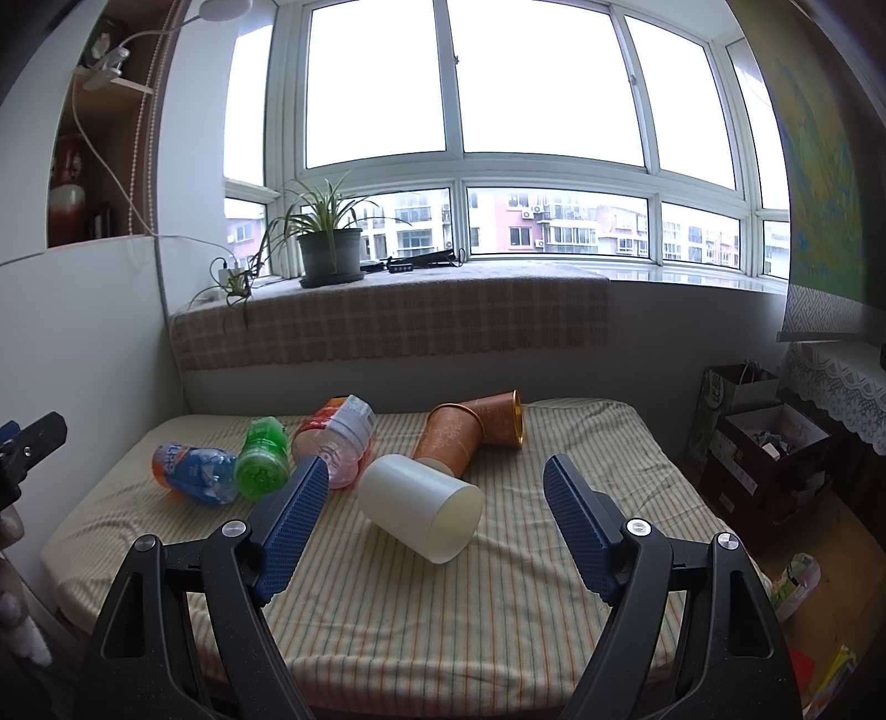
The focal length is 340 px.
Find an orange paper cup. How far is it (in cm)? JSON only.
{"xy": [450, 438], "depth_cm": 34.8}
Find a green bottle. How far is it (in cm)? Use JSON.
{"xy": [263, 461], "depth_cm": 31.5}
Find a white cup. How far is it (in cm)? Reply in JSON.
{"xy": [432, 511], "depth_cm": 23.4}
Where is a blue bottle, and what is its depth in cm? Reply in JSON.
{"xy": [201, 473], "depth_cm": 29.4}
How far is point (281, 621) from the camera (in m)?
0.191
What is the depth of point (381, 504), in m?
0.264
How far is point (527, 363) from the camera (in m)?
0.606
